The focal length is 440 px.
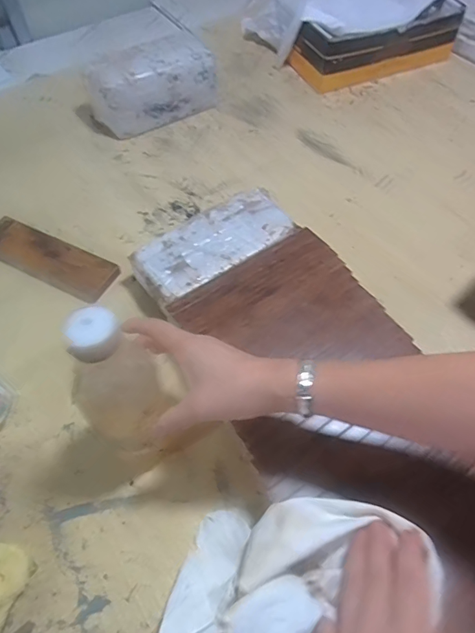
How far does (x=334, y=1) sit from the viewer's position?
831mm

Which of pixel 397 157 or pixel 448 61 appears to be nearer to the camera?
pixel 397 157

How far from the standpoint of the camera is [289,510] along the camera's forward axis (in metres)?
0.359

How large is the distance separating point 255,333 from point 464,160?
53.5cm

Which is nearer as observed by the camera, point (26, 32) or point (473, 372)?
point (473, 372)

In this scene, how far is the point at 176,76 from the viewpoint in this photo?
0.746m

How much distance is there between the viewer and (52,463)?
1.549 feet

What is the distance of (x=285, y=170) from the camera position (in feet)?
2.416

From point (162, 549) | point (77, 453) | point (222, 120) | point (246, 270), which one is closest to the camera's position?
point (162, 549)

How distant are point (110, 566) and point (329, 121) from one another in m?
0.767

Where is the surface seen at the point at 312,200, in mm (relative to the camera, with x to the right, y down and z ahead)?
(117, -181, 685)

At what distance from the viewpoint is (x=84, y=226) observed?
66.8 centimetres

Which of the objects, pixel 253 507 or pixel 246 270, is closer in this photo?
pixel 253 507

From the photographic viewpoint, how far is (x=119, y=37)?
1.083 metres

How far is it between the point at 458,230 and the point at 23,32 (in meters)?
1.057

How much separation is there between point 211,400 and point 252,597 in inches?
5.66

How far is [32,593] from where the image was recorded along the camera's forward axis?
0.402m

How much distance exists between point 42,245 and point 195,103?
0.398 metres

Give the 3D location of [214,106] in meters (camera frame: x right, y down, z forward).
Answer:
(-0.045, -0.410, 0.852)

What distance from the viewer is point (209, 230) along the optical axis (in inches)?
22.42

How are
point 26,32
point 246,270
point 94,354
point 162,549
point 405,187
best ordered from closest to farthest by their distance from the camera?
point 94,354 → point 162,549 → point 246,270 → point 405,187 → point 26,32

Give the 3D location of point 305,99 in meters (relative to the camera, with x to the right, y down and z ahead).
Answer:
(0.133, -0.421, 0.850)

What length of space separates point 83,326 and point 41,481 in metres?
0.242
